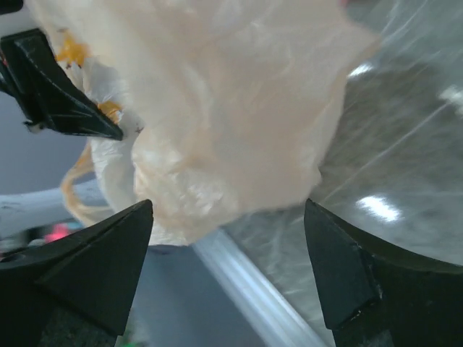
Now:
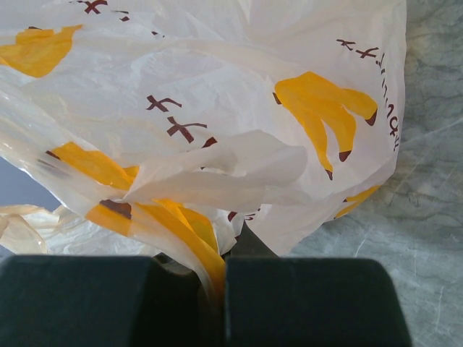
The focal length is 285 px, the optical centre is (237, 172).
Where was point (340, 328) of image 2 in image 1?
on the gripper
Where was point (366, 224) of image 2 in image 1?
hidden
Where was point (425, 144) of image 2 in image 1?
[433, 198]
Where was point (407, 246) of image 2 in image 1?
hidden
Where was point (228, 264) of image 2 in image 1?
on the gripper
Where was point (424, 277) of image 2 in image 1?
hidden
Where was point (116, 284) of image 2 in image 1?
on the gripper
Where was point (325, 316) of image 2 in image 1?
on the gripper
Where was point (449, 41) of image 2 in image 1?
out of view
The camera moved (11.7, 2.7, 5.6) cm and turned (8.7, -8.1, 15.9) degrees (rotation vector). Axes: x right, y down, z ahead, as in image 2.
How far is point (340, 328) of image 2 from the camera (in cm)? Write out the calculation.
Same point in image 1: it moves with the camera, so can't triangulate
Estimated depth: about 2.9 cm
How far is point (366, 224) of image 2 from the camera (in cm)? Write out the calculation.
Same point in image 1: hidden, so can't triangulate
Estimated depth: about 25.4 cm
